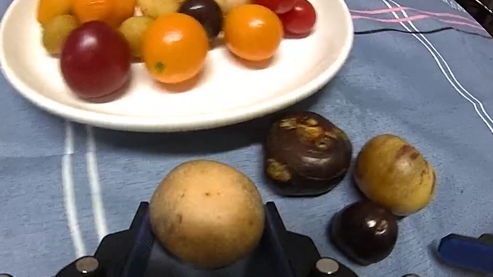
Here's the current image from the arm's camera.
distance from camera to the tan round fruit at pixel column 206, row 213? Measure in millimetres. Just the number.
100

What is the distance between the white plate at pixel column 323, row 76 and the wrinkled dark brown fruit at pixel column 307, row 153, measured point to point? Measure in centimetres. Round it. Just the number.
4

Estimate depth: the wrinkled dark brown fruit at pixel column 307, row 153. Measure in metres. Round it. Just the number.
0.13

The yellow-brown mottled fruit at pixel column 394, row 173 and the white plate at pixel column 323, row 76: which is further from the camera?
white plate

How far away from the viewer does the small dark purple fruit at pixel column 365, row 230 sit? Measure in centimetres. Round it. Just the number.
11

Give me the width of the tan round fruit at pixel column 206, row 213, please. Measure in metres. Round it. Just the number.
0.04

